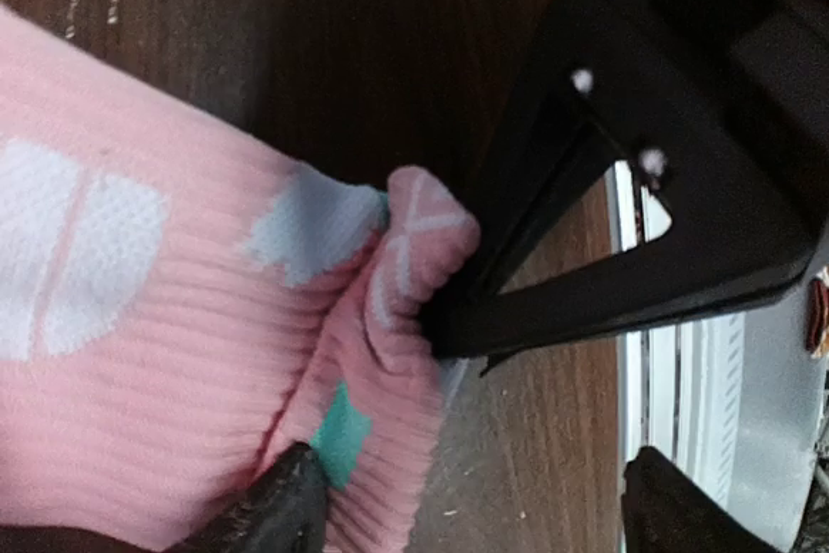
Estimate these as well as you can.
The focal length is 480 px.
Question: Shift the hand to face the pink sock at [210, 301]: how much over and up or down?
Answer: I'd say 5.0 cm to the left and 4.0 cm up.

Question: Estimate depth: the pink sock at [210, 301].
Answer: About 8.2 cm.

